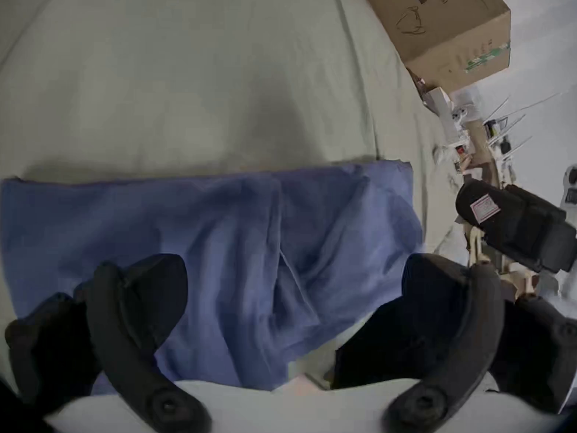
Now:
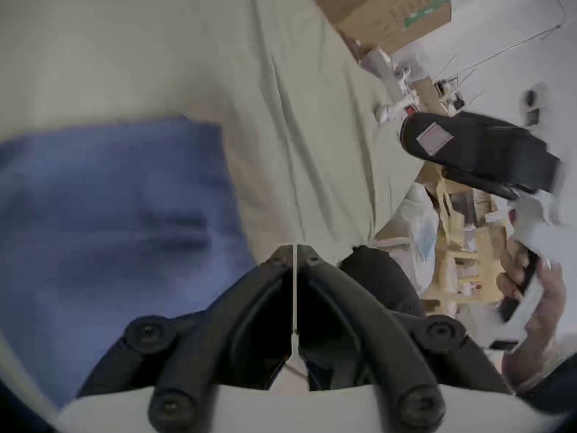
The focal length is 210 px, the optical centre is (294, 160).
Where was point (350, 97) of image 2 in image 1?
[417, 140]
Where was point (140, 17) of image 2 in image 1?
[269, 48]
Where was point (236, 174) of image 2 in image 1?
hidden
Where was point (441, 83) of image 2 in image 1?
[490, 124]
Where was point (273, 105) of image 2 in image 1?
[369, 149]
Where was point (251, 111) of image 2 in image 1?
[356, 154]
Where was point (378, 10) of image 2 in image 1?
[446, 54]
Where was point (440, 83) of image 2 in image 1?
[490, 123]
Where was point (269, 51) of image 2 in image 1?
[365, 96]
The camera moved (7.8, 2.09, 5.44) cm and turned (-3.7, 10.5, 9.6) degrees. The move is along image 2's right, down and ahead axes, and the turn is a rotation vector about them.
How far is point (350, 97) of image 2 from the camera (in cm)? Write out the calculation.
In image 1: (417, 140)
Lens distortion: too large to triangulate
Depth ≈ 47.2 cm
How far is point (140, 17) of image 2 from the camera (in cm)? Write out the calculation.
In image 1: (269, 48)
Lens distortion: too large to triangulate
Depth ≈ 15.7 cm
